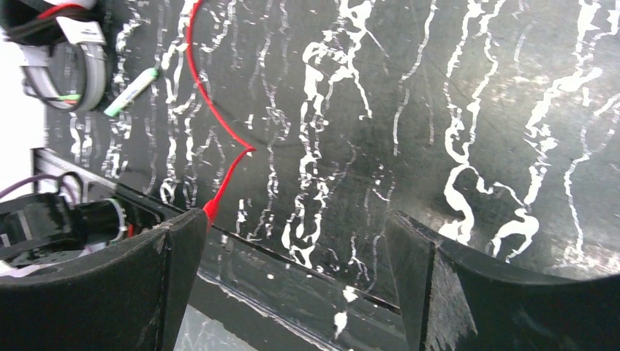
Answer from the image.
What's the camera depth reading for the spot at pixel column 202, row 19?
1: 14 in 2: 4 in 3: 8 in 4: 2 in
1
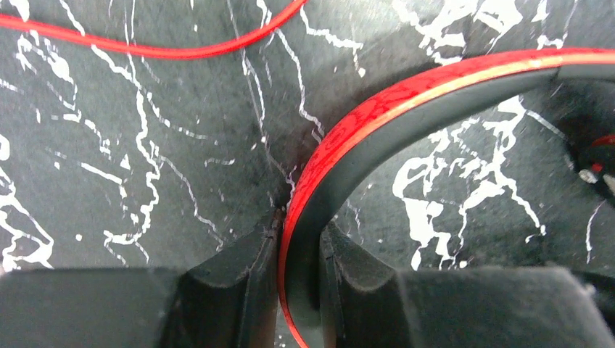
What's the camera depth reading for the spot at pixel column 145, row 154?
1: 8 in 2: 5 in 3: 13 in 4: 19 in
2
